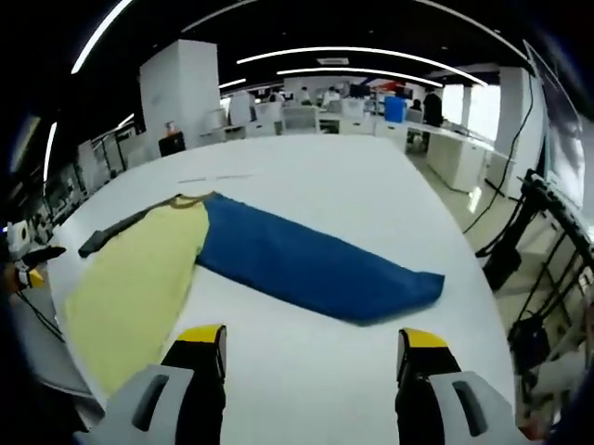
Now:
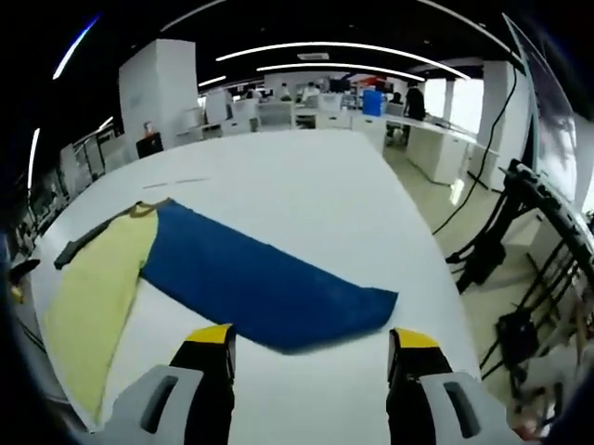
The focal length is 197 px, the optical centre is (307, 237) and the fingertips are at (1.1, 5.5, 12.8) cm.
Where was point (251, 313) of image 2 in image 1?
[320, 291]
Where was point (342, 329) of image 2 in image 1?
[400, 304]
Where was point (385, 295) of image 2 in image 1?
[434, 277]
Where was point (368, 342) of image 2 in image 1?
[422, 316]
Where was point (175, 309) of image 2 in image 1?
[242, 292]
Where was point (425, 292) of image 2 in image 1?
[462, 280]
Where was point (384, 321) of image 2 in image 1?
[435, 298]
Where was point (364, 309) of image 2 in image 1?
[418, 289]
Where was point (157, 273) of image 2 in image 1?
[216, 259]
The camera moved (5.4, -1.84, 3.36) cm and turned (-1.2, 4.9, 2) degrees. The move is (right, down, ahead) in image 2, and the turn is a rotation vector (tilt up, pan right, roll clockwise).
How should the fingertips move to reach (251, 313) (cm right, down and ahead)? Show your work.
In image 1: (320, 291)
Lens distortion: too large to triangulate
Depth ≈ 17.1 cm
Right of the camera ≈ -5.3 cm
Down from the camera ≈ 7.2 cm
Offset = (right, down, depth) − fingertips = (-5.3, 7.2, 17.1) − (1.1, 5.5, 12.8) = (-6.4, 1.7, 4.3) cm
If I closed now, would that point be between the fingertips? no
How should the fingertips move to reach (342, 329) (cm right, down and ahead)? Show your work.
In image 1: (400, 304)
Lens distortion: too large to triangulate
Depth ≈ 15.7 cm
Right of the camera ≈ 3.0 cm
Down from the camera ≈ 8.0 cm
Offset = (right, down, depth) − fingertips = (3.0, 8.0, 15.7) − (1.1, 5.5, 12.8) = (1.9, 2.5, 2.9) cm
If I closed now, would that point be between the fingertips? no
